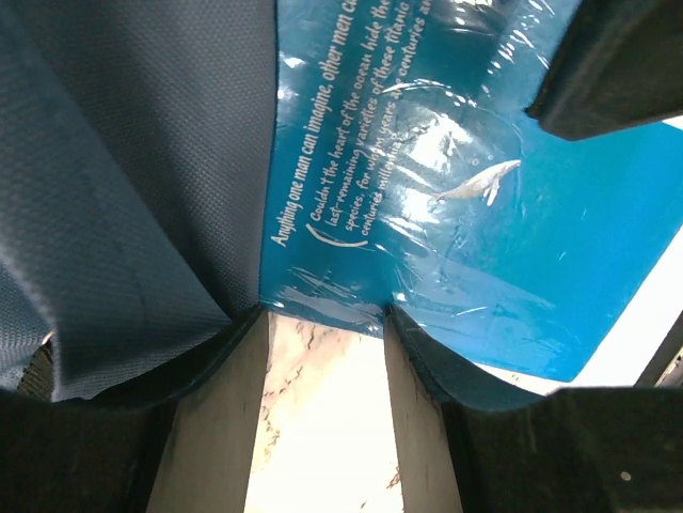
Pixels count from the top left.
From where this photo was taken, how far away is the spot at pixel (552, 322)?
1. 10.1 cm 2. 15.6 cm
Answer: 2.
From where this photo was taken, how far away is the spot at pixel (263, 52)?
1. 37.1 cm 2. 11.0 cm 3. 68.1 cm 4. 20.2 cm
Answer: 2.
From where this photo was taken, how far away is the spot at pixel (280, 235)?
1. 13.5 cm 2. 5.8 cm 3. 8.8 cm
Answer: 1.
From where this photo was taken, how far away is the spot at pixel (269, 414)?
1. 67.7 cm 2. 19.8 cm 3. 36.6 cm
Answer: 2.
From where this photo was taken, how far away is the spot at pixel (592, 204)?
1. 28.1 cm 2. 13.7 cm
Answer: 2.
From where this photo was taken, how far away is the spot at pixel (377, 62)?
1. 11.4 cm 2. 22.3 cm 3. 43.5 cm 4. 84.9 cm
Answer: 1.
